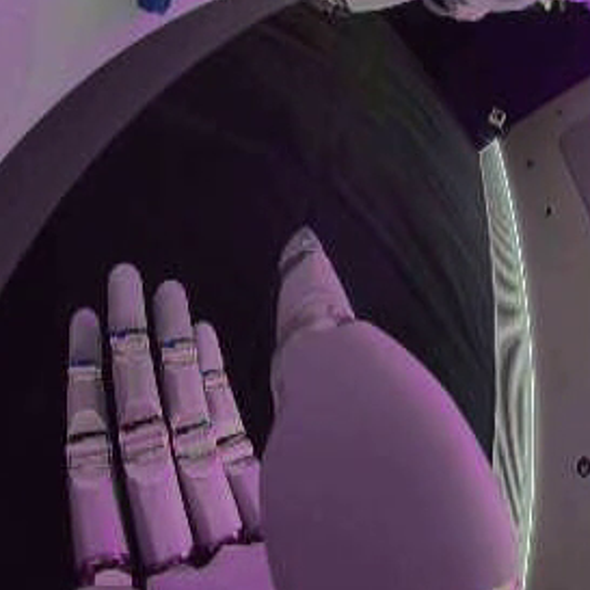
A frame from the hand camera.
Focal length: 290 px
Point (550, 240) lies at roughly 1.62 m from the camera.
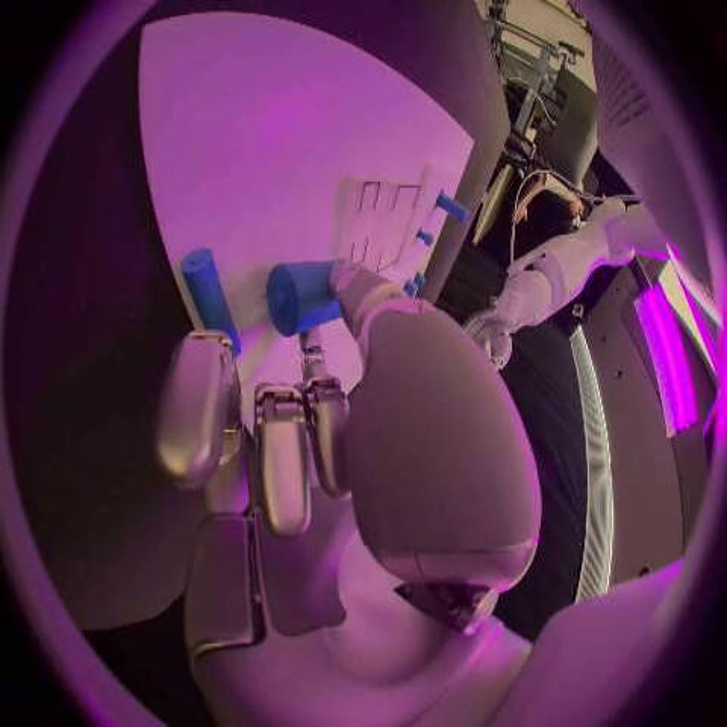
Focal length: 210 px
Point (347, 190) lies at roughly 0.12 m from the camera.
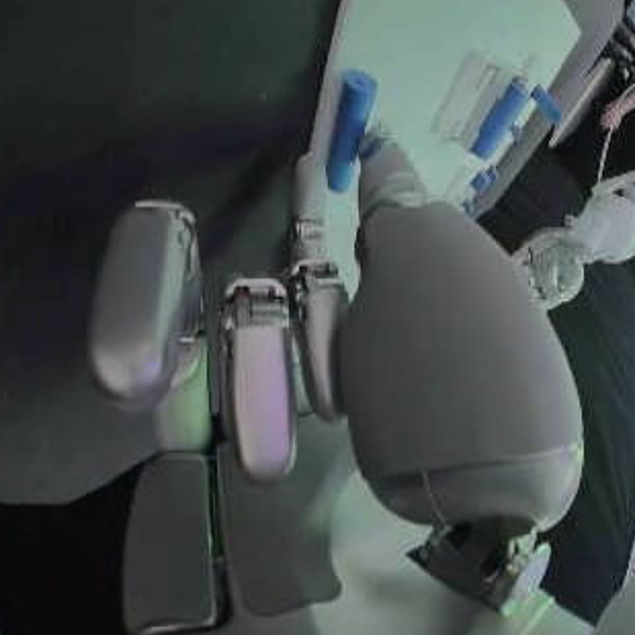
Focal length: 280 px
Point (183, 80) lies at roughly 0.07 m from the camera.
